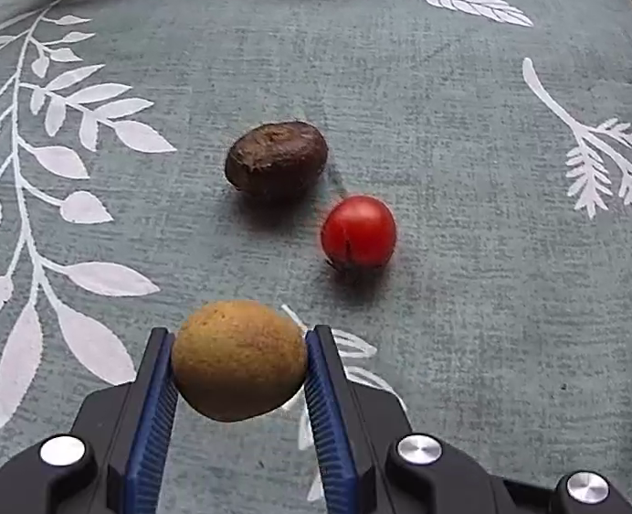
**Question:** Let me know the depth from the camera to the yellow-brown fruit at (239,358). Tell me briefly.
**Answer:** Roughly 10.8 cm from the viewpoint.

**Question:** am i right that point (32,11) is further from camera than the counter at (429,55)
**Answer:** yes

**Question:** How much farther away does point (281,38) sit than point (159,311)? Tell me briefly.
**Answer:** The gap is 10.3 cm.

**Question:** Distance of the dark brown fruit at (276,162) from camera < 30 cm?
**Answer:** yes

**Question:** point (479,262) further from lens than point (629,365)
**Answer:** yes

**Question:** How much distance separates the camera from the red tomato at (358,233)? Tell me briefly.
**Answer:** The red tomato at (358,233) sits about 19.2 cm away.

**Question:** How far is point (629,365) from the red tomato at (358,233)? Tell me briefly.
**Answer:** 10.7 cm or so.

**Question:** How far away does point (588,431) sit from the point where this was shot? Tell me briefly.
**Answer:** 15.9 cm or so.

